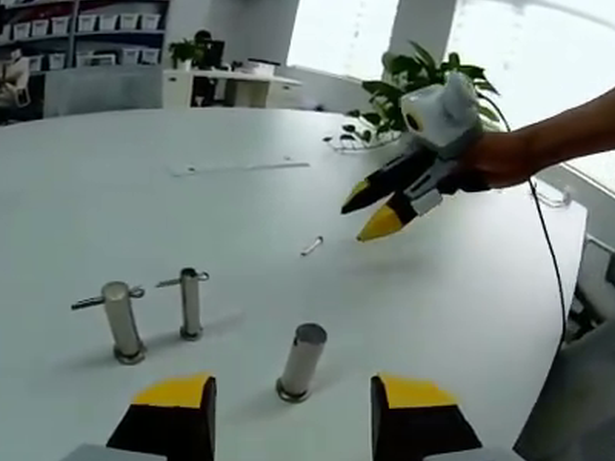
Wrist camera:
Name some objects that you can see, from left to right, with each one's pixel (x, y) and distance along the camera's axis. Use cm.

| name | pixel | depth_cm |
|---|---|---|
| metal cylinder | [128, 346] | 20.5 |
| green potted plant | [183, 53] | 284.4 |
| metal cylinder | [191, 329] | 24.2 |
| black monitor | [211, 57] | 320.1 |
| white desk | [243, 89] | 344.3 |
| metal cylinder | [294, 383] | 20.7 |
| green potted plant | [403, 74] | 85.2 |

